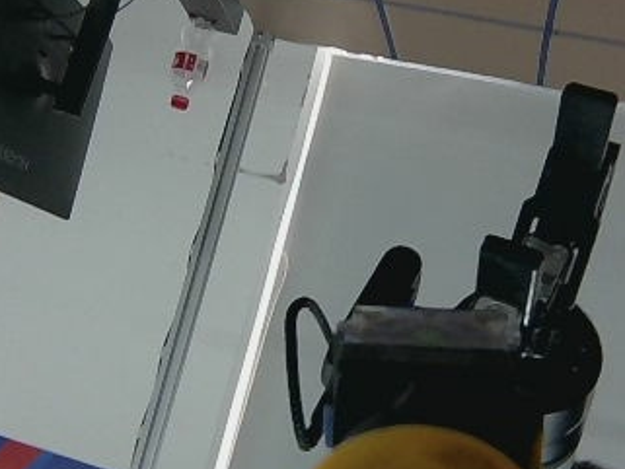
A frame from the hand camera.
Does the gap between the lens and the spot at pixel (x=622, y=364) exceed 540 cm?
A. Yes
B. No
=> B
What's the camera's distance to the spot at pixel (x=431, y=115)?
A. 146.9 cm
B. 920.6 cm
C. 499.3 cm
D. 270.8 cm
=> D
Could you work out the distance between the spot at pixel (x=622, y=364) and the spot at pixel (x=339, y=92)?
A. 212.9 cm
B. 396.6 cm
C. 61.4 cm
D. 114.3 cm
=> D
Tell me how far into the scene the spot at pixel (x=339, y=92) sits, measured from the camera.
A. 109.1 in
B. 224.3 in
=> A
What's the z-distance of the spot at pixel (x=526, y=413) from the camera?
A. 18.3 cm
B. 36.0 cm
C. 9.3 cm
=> A
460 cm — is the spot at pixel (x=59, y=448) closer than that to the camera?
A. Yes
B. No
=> A
